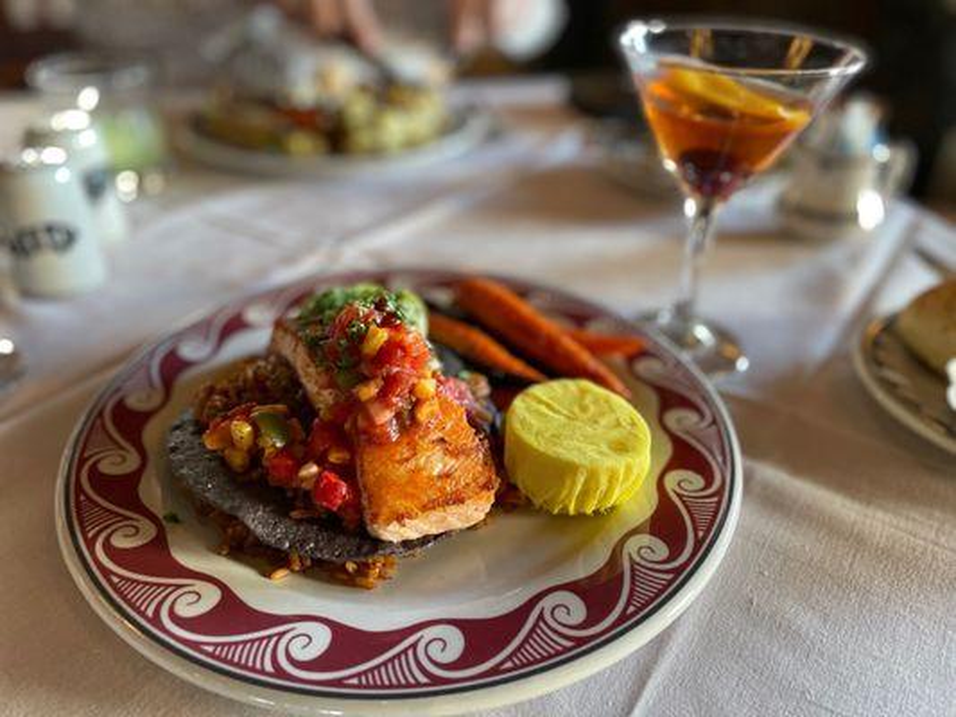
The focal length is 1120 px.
| required jaw opening for the grilled salmon fillet located at (409, 463) (mm) | 61 |
| the cocktail glass located at (725, 131) major axis length (mm) | 166 |
| real length of the white ceramic salt shaker located at (85, 165) (mm) | 84 |
| estimated width of the roasted carrot located at (533, 332) (mm) | 21 |
| the grilled salmon fillet located at (409, 463) ↔ the cocktail glass located at (725, 131) distance (mm) | 234 |
| proximity winner the white ceramic salt shaker located at (85, 165) vs the roasted carrot located at (533, 332) | roasted carrot |
